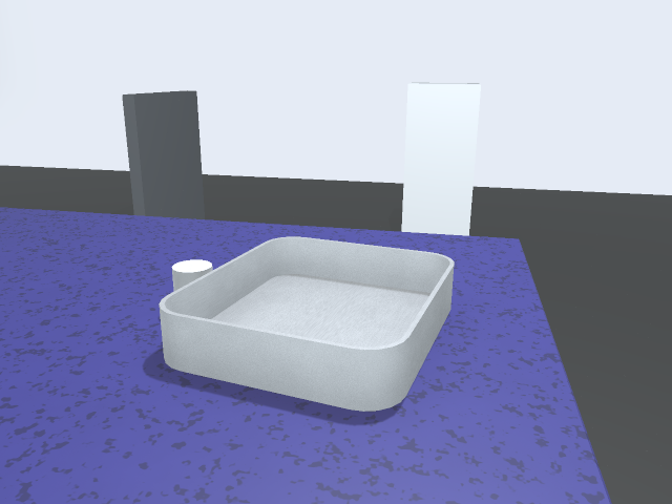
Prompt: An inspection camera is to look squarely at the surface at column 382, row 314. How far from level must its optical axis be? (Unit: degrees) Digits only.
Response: 90

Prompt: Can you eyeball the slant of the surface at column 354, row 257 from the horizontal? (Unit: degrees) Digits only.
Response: 90

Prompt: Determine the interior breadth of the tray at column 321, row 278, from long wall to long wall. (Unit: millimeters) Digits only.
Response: 196

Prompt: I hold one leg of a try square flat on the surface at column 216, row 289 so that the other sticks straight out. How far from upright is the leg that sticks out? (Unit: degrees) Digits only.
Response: 90

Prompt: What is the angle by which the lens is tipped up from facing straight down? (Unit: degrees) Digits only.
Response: 73

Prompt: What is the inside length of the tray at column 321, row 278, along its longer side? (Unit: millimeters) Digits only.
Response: 225

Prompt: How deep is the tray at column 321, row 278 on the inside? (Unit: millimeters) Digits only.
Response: 43

